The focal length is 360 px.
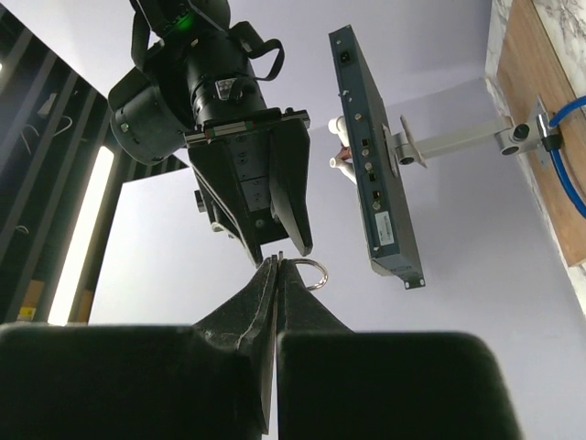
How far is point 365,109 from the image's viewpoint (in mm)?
599

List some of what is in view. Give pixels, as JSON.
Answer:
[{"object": "thin silver wire ring", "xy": [312, 273]}]

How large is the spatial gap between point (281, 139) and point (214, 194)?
5.2 centimetres

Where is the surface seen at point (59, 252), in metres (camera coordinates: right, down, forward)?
(-2.100, 0.250, 3.154)

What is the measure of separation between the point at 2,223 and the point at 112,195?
0.898m

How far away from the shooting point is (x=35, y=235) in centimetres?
302.1

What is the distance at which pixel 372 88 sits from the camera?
0.686 metres

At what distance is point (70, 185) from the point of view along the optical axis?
3408mm

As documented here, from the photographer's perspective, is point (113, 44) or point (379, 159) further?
point (113, 44)

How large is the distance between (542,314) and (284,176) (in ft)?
2.336

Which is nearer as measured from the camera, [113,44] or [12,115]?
[113,44]

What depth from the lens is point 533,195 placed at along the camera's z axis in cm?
77.7

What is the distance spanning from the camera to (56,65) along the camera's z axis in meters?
3.520

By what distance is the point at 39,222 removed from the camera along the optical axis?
10.063ft

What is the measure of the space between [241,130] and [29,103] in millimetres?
3934

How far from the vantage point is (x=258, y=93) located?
10.60 inches

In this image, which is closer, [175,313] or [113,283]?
[175,313]

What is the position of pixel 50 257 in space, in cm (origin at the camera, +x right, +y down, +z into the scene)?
(-218.9, 29.2, 317.5)
